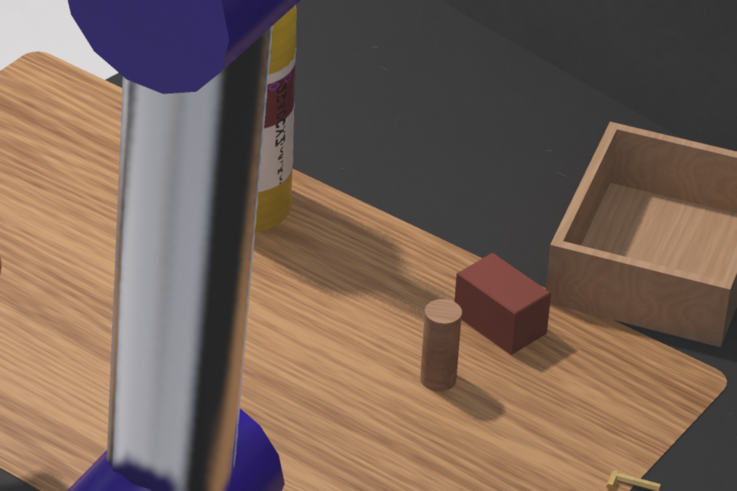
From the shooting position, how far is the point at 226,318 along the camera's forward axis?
5.265 ft

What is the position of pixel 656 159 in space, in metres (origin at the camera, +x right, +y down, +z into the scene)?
(0.230, -0.068, 2.176)

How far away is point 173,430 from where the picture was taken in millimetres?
1651

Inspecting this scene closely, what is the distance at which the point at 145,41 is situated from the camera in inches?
56.96

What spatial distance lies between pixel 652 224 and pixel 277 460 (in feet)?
1.710

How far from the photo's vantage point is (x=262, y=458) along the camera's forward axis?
5.732 feet

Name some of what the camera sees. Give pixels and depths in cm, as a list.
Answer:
- cylinder (441, 344): 197.7 cm
- block (502, 303): 202.2 cm

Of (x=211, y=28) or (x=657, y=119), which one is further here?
(x=657, y=119)

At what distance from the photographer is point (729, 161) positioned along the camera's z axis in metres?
2.152

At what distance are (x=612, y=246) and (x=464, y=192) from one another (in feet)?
0.439

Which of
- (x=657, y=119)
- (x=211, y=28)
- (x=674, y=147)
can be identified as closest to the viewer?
(x=211, y=28)

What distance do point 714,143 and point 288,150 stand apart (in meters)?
0.459

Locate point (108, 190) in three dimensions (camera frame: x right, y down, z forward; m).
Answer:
(-0.208, -0.044, 2.176)

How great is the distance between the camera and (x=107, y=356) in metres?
2.022

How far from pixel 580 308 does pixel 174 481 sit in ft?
1.637

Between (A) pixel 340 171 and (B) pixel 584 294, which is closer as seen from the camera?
(B) pixel 584 294

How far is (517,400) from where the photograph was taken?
2.002 meters

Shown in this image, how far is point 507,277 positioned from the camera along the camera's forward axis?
2045 millimetres
